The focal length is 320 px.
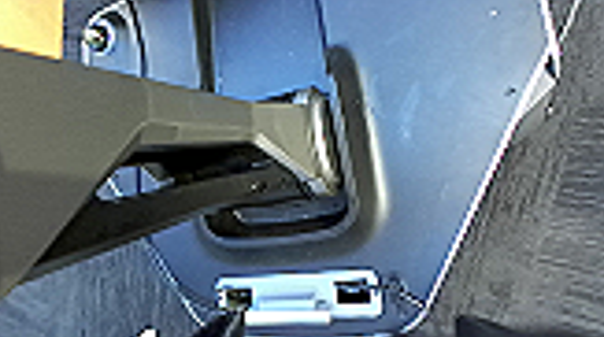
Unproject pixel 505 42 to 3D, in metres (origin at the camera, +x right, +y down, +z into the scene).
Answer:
(0.222, -0.137, 0.357)

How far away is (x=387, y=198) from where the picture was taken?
0.39m

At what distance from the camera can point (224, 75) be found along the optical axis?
497 mm

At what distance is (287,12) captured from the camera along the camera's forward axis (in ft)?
1.55

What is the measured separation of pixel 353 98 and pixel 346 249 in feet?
0.63

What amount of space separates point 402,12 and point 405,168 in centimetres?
18.7

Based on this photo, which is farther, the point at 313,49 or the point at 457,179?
the point at 313,49

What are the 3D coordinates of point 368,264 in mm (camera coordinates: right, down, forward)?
(82, 119, 399)

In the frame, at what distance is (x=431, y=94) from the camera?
379 mm

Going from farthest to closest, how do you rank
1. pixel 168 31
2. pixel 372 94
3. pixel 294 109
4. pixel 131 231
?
1. pixel 168 31
2. pixel 372 94
3. pixel 294 109
4. pixel 131 231

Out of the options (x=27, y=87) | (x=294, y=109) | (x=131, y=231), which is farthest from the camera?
(x=294, y=109)

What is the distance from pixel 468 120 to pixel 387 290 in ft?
0.72

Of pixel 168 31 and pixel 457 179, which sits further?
pixel 168 31

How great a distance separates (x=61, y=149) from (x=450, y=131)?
0.37 metres

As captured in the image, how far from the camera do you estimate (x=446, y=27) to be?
0.38m

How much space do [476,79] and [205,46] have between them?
37.8 centimetres

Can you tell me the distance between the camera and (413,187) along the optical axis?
1.259 feet

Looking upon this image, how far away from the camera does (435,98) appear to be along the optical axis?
37.8 cm

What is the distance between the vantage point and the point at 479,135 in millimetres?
363

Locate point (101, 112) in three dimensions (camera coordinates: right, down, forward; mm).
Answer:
(-76, -21, 121)

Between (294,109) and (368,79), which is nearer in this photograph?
(294,109)

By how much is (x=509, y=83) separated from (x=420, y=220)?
0.18 metres

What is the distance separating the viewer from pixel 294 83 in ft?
1.50
